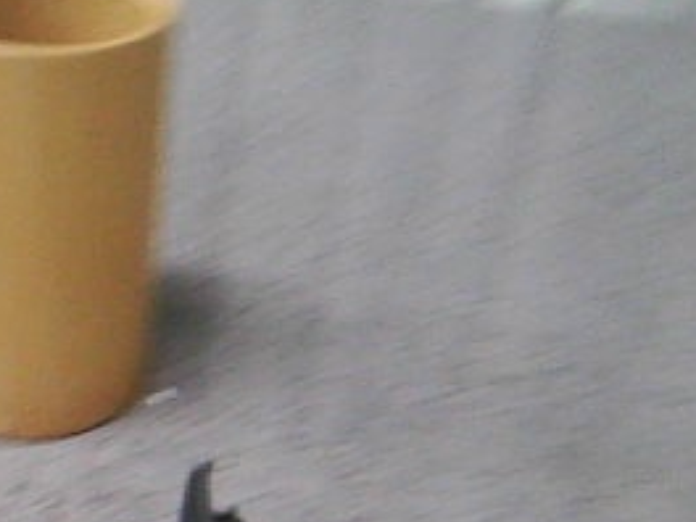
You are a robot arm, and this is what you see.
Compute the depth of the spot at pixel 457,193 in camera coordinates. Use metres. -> That's 0.571 metres.
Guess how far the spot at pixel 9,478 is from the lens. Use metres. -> Looks like 0.381 metres.
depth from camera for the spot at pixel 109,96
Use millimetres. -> I'd estimate 346 millimetres.
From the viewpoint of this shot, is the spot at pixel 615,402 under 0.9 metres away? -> Yes.
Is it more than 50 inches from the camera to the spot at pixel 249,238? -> No.
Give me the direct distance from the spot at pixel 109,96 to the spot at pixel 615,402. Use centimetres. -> About 20.7 centimetres apart.
